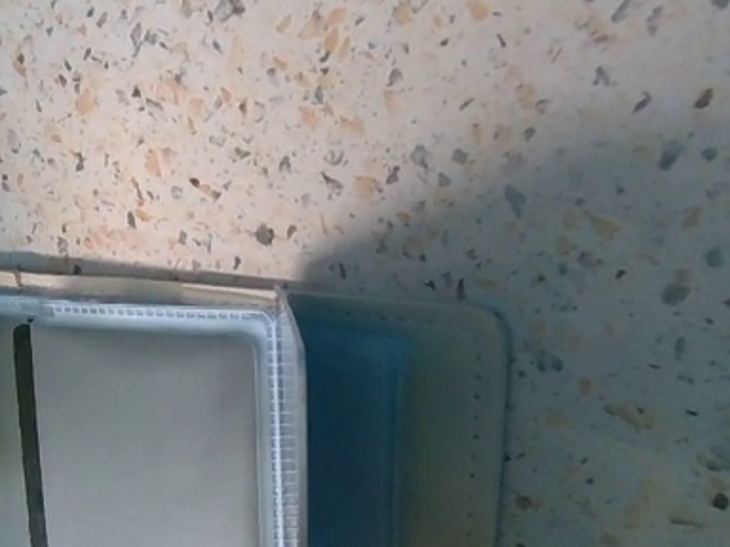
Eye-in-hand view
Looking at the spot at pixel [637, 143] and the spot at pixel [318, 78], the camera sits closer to the spot at pixel [637, 143].
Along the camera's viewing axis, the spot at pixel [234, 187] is 13 centimetres out.
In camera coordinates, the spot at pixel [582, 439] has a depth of 10 centimetres.
